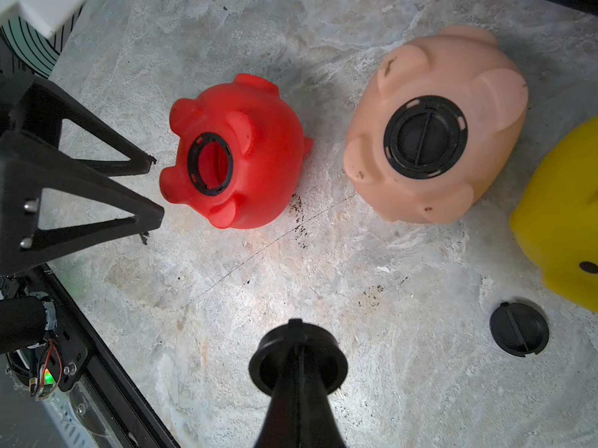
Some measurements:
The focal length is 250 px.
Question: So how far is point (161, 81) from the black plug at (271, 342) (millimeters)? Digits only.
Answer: 377

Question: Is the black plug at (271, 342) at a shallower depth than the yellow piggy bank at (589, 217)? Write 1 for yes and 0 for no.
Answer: 1

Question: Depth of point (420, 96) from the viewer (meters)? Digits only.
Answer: 0.146

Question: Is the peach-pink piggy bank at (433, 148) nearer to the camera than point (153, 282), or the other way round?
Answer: peach-pink piggy bank at (433, 148)

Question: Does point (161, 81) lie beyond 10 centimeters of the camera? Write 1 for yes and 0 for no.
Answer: 1

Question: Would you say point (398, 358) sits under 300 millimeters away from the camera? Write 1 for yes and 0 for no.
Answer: 1

